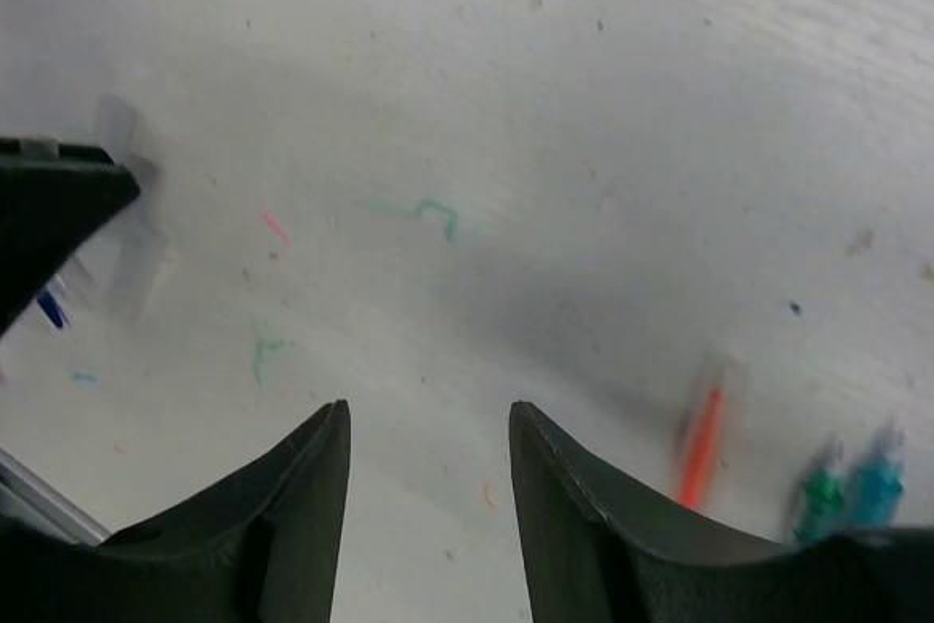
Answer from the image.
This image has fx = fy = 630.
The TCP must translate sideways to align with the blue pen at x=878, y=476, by 4.5 inches right.
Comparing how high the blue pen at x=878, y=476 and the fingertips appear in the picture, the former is lower.
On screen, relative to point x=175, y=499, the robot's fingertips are higher.
